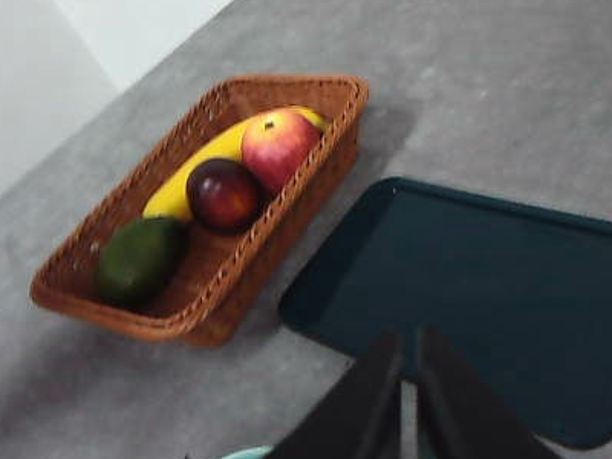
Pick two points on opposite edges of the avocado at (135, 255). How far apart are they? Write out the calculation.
Physical size ≈ 5.8 cm
Edges: (111, 238), (168, 279)
Size in the image = √((168 - 111)² + (279 - 238)²) = 70 px
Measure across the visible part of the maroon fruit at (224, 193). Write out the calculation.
Physical size ≈ 6.1 cm
Edges: (198, 220), (249, 169)
Size in the image = √((249 - 198)² + (220 - 169)²) = 72 px
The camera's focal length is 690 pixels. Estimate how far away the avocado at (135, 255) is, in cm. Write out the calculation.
Distance from the camera = focal length · physical size / size in the image = 690 · 5.8 / 70 = 57.2 cm
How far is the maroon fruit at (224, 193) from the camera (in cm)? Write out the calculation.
Distance from the camera = focal length · physical size / size in the image = 690 · 6.1 / 72 = 58.5 cm
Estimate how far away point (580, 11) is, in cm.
72.9
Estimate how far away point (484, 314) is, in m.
0.477
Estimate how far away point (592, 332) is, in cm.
44.0
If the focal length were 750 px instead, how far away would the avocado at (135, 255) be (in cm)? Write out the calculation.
Distance from the camera = focal length · physical size / size in the image = 750 · 5.8 / 70 = 62.1 cm
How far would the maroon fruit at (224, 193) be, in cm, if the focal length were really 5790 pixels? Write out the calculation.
Distance from the camera = focal length · physical size / size in the image = 5790 · 6.1 / 72 = 490.5 cm
